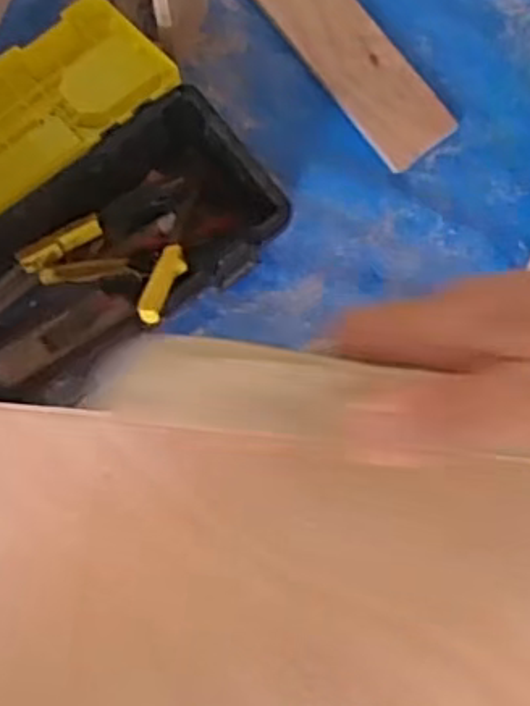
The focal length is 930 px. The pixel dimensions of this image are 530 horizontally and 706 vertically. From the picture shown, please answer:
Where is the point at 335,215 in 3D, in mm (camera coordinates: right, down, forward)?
(85, -167, 1118)

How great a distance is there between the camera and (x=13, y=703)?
0.33 m

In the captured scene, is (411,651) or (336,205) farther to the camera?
(336,205)

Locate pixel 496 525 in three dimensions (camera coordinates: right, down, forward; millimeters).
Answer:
(82, 61, 329)

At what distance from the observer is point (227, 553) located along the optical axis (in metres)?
0.33

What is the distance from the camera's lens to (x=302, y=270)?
3.644 feet

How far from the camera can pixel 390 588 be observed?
33.1 centimetres

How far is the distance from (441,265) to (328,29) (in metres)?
0.33

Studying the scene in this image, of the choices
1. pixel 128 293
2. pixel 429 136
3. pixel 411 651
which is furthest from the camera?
pixel 429 136

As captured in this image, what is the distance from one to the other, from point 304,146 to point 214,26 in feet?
0.66

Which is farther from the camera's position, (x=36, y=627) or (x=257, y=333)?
(x=257, y=333)

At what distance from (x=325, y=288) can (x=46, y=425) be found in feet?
2.57

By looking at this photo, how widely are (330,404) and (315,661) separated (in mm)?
92

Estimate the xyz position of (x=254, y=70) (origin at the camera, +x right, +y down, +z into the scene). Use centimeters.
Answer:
(-1.3, -34.9, 112.9)

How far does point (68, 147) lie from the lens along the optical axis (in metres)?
1.05

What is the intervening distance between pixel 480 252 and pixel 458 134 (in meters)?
0.15

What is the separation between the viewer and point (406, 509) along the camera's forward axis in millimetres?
332

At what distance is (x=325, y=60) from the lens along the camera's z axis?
45.44 inches

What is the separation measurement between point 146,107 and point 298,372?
2.463 feet

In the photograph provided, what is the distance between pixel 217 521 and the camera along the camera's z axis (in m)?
0.33

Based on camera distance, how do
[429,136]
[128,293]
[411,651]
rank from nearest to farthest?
1. [411,651]
2. [128,293]
3. [429,136]

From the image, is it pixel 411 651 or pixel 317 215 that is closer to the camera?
pixel 411 651

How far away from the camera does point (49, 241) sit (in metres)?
1.05
